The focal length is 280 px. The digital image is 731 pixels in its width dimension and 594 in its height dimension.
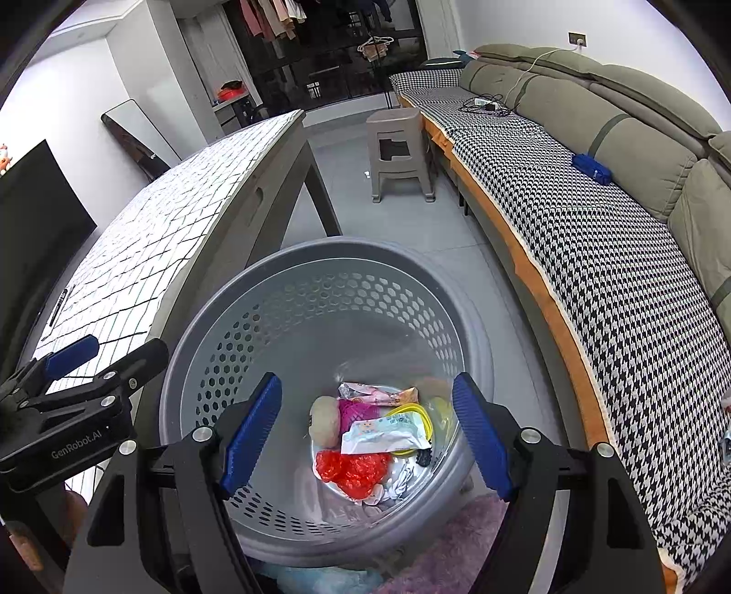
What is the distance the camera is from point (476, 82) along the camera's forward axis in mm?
1540

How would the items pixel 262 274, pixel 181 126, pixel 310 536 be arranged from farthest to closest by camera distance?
pixel 181 126 → pixel 262 274 → pixel 310 536

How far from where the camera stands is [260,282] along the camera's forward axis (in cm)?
27.0

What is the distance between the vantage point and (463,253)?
1.173 meters

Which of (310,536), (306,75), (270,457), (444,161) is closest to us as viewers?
(310,536)

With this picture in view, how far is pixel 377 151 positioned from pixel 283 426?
4.807 ft

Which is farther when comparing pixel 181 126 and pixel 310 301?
pixel 181 126

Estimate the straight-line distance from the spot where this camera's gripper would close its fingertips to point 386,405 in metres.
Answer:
0.284

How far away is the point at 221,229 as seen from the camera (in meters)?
0.323

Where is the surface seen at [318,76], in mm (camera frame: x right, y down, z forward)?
(-598, -2908, 2519)

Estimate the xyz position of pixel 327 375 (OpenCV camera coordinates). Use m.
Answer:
(-0.055, 0.090, 0.389)

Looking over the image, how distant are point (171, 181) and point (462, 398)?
94.4 centimetres

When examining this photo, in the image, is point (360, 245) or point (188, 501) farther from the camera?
point (360, 245)

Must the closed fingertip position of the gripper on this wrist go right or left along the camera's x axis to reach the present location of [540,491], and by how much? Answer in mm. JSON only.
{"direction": "right", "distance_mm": 41}

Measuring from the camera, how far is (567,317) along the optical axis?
1.557 feet

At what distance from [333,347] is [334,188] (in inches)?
69.73

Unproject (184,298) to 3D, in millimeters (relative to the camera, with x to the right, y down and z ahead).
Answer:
(-188, -14, 247)

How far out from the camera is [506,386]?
77.0 cm

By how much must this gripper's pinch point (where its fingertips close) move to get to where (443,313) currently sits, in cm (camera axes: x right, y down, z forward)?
(5.5, -3.5, 7.2)

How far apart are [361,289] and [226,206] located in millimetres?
234

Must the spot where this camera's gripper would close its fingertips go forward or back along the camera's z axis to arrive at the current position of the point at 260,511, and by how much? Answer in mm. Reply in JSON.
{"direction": "forward", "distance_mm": 42}

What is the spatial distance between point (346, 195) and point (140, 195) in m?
1.264

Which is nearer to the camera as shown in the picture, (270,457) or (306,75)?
(270,457)

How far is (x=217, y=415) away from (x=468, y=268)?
3.561 feet

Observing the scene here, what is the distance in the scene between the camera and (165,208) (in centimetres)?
45.0

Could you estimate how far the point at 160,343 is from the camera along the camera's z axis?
12.6cm

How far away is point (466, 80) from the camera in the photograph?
1.685m
